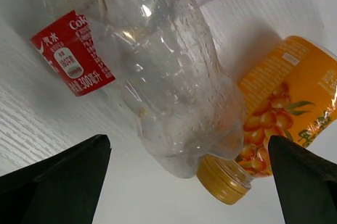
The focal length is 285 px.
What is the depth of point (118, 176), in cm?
19.6
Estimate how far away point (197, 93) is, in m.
0.132
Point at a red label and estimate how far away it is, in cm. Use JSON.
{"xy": [75, 56], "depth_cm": 11.4}
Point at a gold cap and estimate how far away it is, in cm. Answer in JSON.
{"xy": [224, 180], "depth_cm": 18.9}
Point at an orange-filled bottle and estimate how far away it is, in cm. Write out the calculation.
Location: (295, 98)
Edges: (199, 180), (334, 56)
Apparent size = √((334 - 199)² + (180 - 56)²) = 183 px
Actual size ≈ 11.6 cm
Distance from the camera = focal length × actual size / apparent size = 285 × 11.6 / 183 = 18.1 cm
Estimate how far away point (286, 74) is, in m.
0.170
